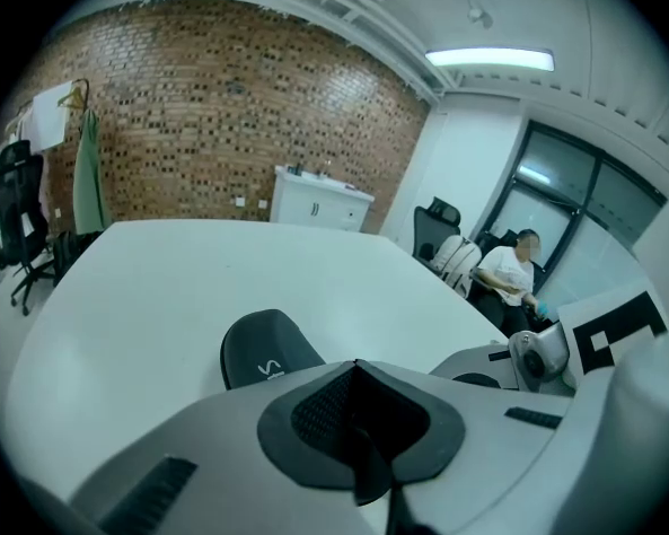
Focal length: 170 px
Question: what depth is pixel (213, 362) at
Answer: The depth is 12.6cm.

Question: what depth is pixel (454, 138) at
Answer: The depth is 153.7cm.

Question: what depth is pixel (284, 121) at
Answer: The depth is 134.9cm.

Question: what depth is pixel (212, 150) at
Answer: The depth is 122.9cm.

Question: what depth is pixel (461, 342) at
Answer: The depth is 22.5cm.

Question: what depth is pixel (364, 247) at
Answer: The depth is 43.5cm.

